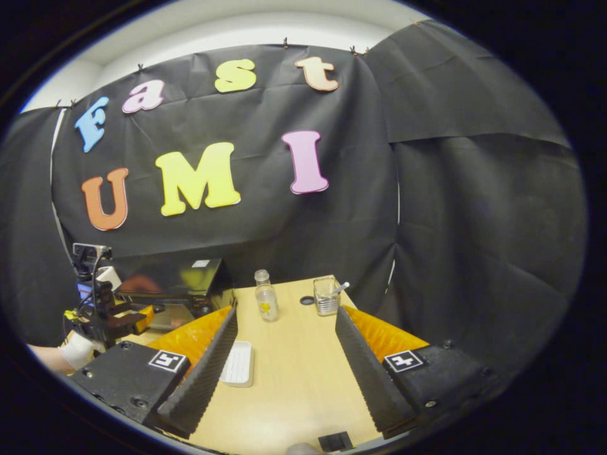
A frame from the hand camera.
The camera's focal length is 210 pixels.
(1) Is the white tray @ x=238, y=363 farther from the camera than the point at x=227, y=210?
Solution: No.
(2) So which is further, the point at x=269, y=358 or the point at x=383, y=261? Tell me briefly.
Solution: My answer is the point at x=383, y=261.
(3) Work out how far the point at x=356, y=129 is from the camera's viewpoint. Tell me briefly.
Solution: It's about 80.8 cm away.
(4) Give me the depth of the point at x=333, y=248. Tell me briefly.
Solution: 92.0 cm or so.
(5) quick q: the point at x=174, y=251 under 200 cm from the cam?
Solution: Yes.
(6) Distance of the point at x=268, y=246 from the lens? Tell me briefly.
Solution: Estimated at 85.7 cm.
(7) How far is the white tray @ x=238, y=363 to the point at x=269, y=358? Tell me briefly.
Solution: Just about 8.3 cm.
